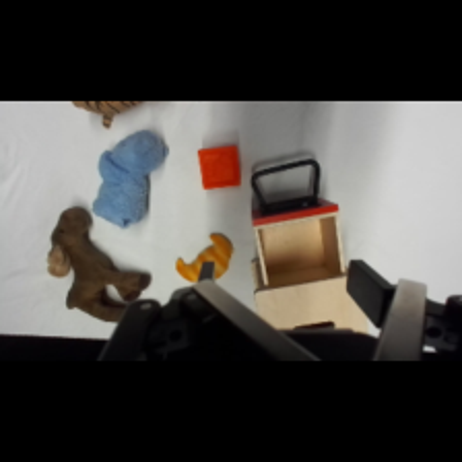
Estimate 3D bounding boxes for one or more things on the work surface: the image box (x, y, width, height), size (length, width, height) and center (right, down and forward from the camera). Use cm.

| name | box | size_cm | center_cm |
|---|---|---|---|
| blue plush toy | [93, 130, 74, 99] | [14.6, 8.5, 6.2] | [-15.8, -8.8, 39.2] |
| orange croissant toy | [175, 233, 58, 50] | [11.1, 6.6, 2.3] | [-4.4, 5.6, 45.6] |
| brown plush dog | [47, 208, 104, 114] | [20.2, 14.4, 3.5] | [-26.3, 7.3, 46.4] |

